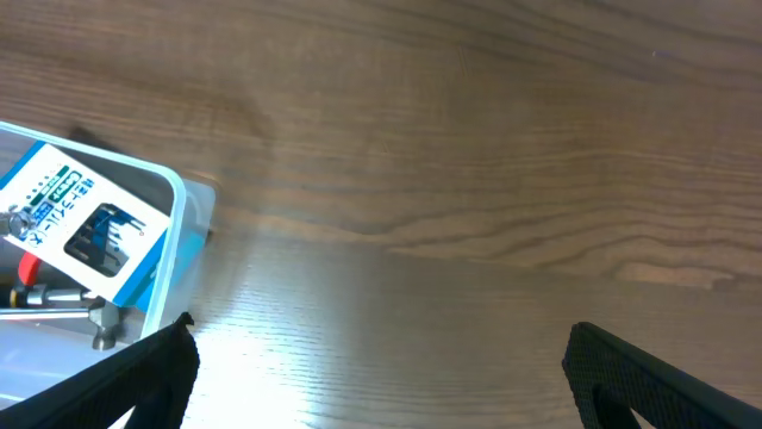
How far forward must the end effector still travel before its fingertips come level with the blue-and-white precision screwdriver box seen at (97, 232)? (Unit: cm) A rough figure will do. -> About 20 centimeters.
Horizontal alignment with the blue-and-white precision screwdriver box seen at (97, 232) requires moving which way, left or right? -> Left.
